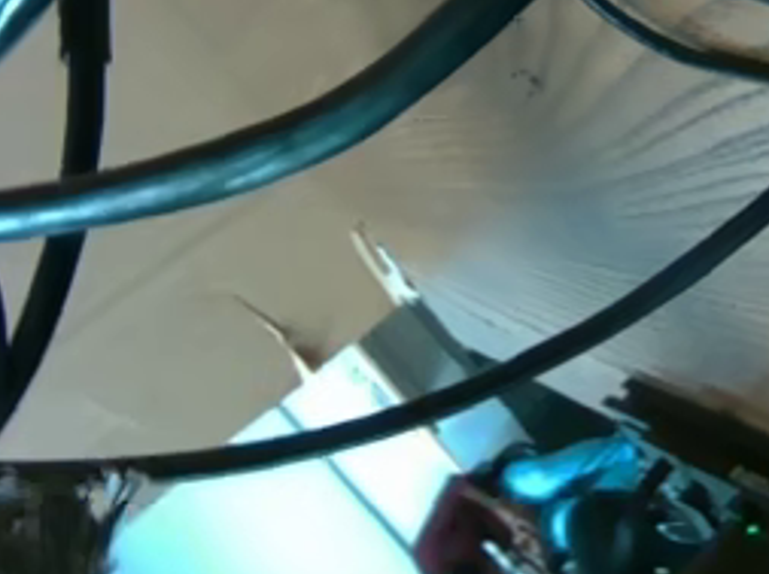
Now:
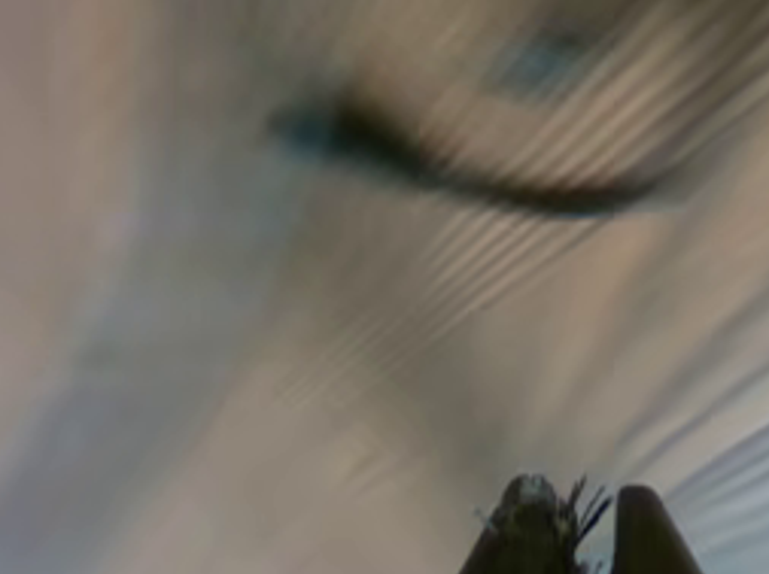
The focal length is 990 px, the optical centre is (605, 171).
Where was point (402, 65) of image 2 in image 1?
out of view
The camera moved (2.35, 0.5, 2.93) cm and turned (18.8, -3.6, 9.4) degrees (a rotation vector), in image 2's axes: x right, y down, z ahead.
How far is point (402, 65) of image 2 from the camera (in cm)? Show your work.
Match in image 1: out of view, so can't triangulate
Estimated depth ≈ 21.7 cm
